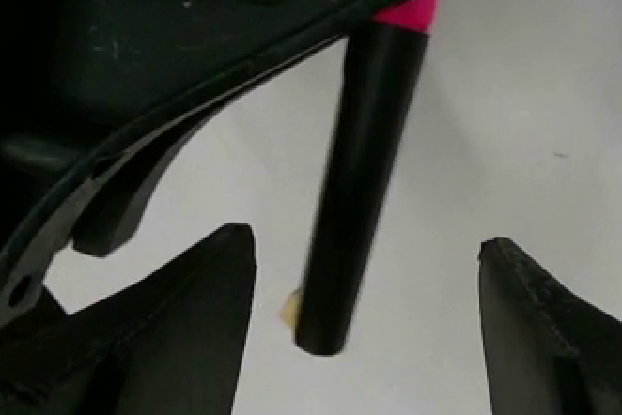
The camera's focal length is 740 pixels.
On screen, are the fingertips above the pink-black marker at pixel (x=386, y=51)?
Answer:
No.
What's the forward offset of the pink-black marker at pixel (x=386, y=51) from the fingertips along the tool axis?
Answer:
1.1 inches forward.
